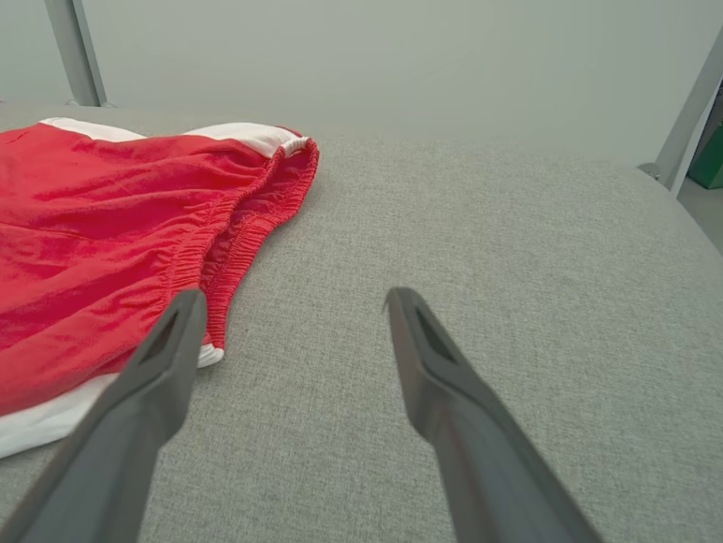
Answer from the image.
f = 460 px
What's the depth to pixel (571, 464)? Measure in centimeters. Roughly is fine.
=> Close to 22 centimeters.
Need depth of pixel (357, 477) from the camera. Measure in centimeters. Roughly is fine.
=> Estimated at 20 centimeters.
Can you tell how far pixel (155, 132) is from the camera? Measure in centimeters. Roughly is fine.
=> It's 41 centimeters away.
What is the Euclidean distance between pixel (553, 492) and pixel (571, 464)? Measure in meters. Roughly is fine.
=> I'd say 0.17 meters.
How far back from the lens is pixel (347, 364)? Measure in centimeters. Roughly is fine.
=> Around 23 centimeters.
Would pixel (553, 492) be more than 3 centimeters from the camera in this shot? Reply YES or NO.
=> YES
